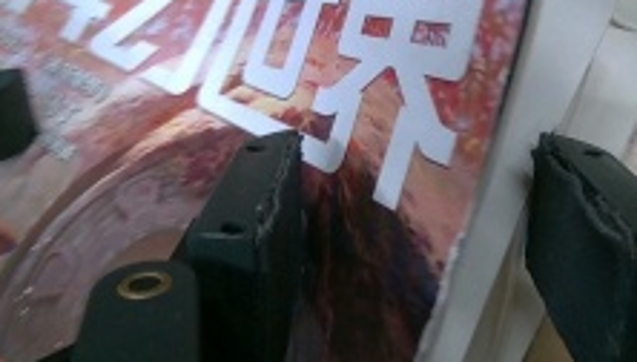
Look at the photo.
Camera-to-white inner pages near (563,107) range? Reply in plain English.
That's 0.118 m.
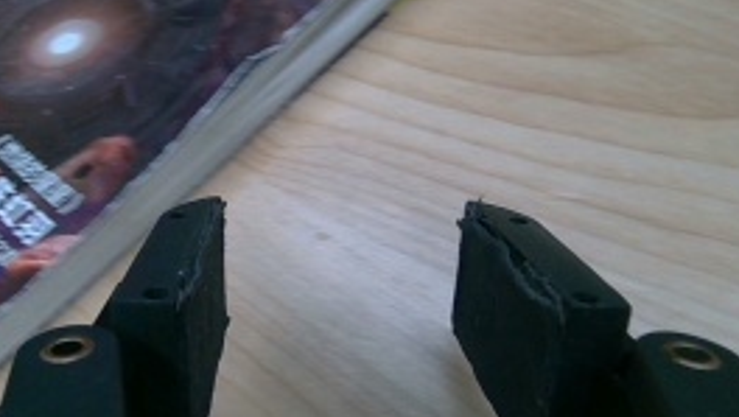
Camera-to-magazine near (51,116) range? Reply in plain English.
That's 0.152 m.
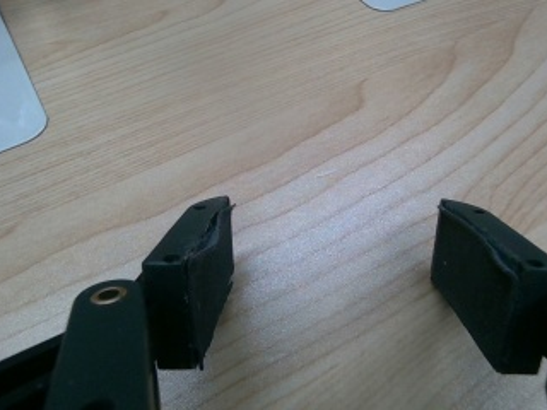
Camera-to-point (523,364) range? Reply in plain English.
That's 0.066 m.
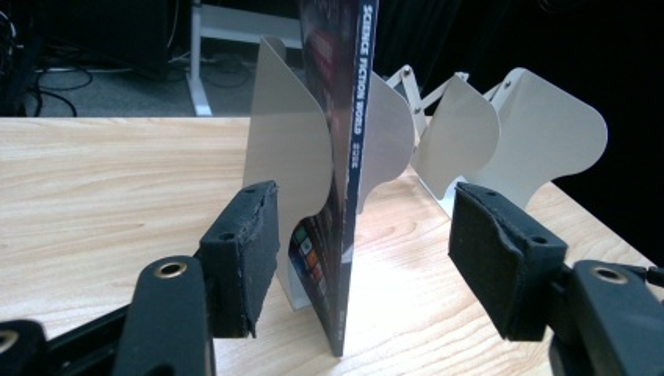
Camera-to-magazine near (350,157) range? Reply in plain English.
That's 0.144 m.
